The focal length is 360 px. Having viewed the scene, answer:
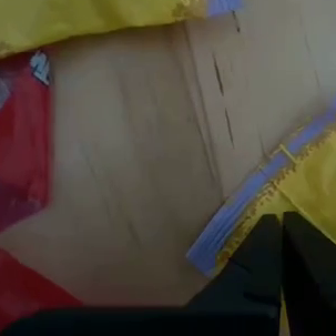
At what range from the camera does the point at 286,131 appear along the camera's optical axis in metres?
0.110

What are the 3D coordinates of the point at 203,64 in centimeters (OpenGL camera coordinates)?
(1.1, 3.1, -10.9)

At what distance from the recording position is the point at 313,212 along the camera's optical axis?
101mm

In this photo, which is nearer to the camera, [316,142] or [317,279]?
[317,279]

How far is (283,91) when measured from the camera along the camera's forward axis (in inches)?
4.35

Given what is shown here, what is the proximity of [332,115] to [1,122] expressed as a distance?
0.093 meters

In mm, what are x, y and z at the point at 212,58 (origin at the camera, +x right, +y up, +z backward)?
(14, 33, -109)

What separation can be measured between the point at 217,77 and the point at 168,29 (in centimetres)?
2.0

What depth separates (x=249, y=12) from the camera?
0.365 feet

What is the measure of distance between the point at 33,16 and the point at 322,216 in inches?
3.60

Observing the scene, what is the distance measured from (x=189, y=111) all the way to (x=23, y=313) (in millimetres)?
66

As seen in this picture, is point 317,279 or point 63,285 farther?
point 63,285

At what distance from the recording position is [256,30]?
0.111 metres

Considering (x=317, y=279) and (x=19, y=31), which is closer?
(x=317, y=279)

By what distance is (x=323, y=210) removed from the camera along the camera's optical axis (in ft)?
0.328

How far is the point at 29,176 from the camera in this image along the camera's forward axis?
0.334ft

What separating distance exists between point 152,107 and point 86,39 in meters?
0.026

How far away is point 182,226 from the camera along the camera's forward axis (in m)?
0.106

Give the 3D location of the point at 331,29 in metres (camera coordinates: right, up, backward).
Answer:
(0.055, 0.047, -0.113)

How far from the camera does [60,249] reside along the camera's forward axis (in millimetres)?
103
